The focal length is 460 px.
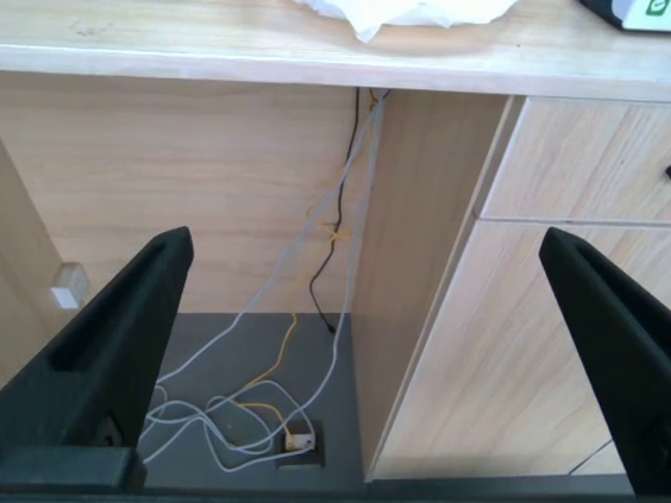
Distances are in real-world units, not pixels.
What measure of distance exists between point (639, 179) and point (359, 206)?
2.197ft

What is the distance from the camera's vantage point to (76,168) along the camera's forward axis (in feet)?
3.160

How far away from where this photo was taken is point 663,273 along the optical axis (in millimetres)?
522

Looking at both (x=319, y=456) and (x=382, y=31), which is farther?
(x=319, y=456)

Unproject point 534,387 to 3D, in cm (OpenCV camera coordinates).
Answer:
(30.3, 20.8, 70.4)

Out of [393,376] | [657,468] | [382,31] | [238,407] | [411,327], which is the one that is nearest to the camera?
[657,468]

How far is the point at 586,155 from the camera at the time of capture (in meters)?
0.405

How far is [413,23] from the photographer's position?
1.199ft

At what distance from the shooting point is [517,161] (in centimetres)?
40.5

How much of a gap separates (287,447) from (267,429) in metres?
0.065

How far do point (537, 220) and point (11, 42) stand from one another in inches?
18.06

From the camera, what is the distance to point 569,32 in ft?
1.375

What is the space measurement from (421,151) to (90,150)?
0.682 meters

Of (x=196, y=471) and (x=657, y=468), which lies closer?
(x=657, y=468)

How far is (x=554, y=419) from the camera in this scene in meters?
0.793

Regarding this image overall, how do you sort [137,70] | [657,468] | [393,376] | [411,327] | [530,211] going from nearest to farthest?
[657,468], [137,70], [530,211], [411,327], [393,376]

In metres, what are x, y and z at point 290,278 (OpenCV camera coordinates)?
(-0.118, 0.073, 1.229)

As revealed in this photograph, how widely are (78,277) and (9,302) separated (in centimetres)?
21.6

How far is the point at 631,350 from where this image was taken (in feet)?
0.307

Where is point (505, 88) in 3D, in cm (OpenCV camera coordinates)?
(13.0, -12.4, 35.7)

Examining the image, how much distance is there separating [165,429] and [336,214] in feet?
2.136

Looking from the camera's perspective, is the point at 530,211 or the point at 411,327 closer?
the point at 530,211

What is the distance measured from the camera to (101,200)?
3.364 ft
